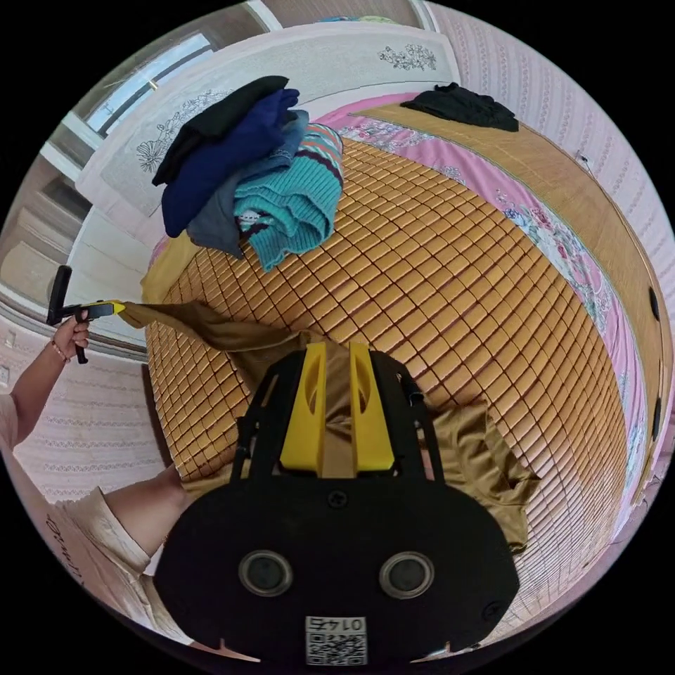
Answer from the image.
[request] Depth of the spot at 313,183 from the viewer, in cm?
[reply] about 22.2 centimeters
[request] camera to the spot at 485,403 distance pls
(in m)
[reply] about 0.181 meters
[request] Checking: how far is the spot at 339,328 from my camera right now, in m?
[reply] about 0.243 meters
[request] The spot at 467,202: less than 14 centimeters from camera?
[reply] nope
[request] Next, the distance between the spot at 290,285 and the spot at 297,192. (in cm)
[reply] about 13.2 centimeters
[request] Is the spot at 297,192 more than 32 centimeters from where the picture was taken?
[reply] nope
